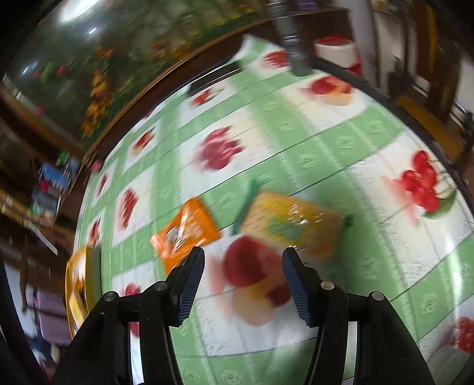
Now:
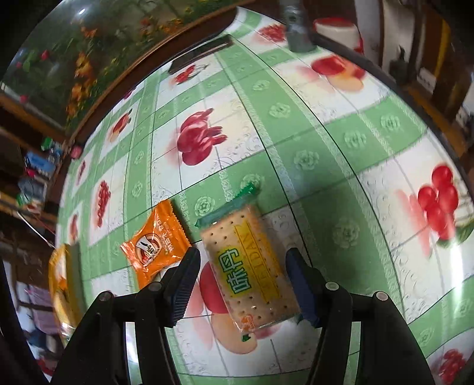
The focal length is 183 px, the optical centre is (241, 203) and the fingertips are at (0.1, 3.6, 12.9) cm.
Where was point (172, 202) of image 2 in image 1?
[200, 200]
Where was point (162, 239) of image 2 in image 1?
[191, 228]
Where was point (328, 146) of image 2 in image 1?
[325, 148]
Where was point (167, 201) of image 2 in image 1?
[194, 200]
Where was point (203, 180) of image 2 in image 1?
[226, 181]
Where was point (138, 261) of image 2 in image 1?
[166, 250]
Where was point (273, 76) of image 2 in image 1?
[280, 97]
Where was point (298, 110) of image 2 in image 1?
[301, 123]
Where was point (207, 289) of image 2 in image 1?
[231, 265]
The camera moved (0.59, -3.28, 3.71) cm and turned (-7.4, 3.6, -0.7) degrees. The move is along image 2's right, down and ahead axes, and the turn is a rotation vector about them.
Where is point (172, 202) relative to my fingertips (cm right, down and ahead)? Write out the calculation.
In image 1: (200, 200)
Lens distortion: small
Corrected for the turn = (200, 200) rotated by (7.4, -3.6, 0.7) degrees = (187, 175)
Shift in y = 175 - 202 = -27 px
Pixels from centre = 175 - 203 = -28 px
Depth = (focal length × move down - pixels from centre × move ahead) / shift = (183 × (-3.28) - (-28) × 3.71) / (-27) = (-600.24 - (-103.88)) / (-27) = -496.36 / (-27) = 18.4 cm
Right of the camera ≈ -7.3 cm
Down from the camera ≈ -0.1 cm
From the fingertips = (right, down, depth) - fingertips = (-7.3, -0.1, 18.4) - (0.1, 3.6, 12.9) = (-7.4, -3.7, 5.5) cm
Between the fingers? no
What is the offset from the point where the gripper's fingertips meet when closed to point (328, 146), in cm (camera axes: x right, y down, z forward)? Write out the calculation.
In image 1: (325, 148)
Lens distortion: noticeable, but triangulation still works here
Corrected for the turn = (325, 148) rotated by (7.4, -3.6, 0.7) degrees = (316, 124)
Shift in y = 124 - 146 = -22 px
Pixels from centre = 124 - 203 = -79 px
Depth = (focal length × move down - pixels from centre × move ahead) / shift = (183 × (-3.28) - (-79) × 3.71) / (-22) = (-600.24 - (-293.09)) / (-22) = -307.15 / (-22) = 14.0 cm
Right of the camera ≈ 7.6 cm
Down from the camera ≈ -5.0 cm
From the fingertips = (right, down, depth) - fingertips = (7.6, -5.0, 14.0) - (0.1, 3.6, 12.9) = (7.5, -8.6, 1.1) cm
Between the fingers? no
